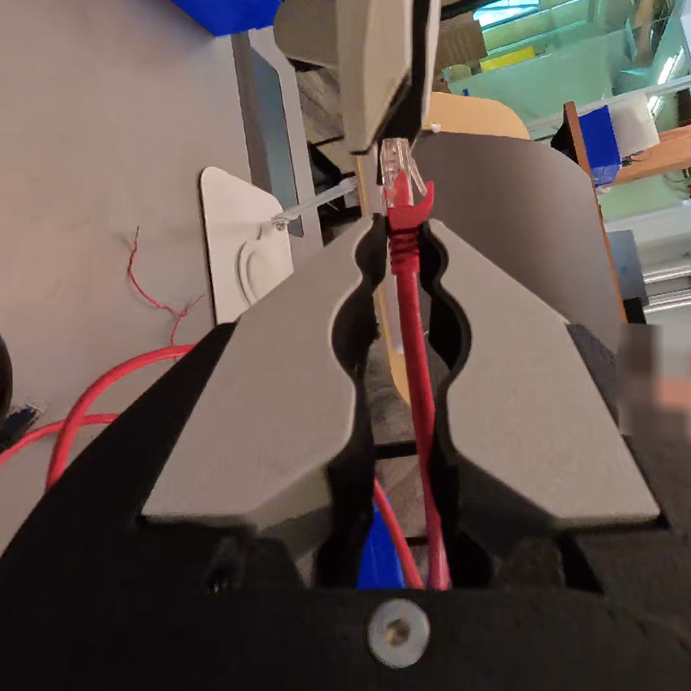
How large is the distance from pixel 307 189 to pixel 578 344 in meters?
0.717

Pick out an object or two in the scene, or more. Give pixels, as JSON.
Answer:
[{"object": "clear plug", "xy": [397, 168]}, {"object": "red ethernet cord", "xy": [416, 358]}]

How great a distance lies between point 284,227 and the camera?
0.612 m

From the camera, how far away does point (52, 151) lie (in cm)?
36.8

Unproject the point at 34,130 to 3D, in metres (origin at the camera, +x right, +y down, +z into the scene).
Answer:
(-0.207, -0.150, 0.360)

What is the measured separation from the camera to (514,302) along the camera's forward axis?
0.096 meters

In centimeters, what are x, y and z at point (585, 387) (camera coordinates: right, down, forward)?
(3.8, 0.6, 7.9)

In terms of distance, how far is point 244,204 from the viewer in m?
0.582

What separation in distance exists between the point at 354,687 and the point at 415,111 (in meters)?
0.156

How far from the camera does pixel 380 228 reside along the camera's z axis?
124 mm

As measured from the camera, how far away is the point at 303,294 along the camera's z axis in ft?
0.336

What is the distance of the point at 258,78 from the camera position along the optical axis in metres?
0.666

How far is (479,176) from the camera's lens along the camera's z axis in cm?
54.2
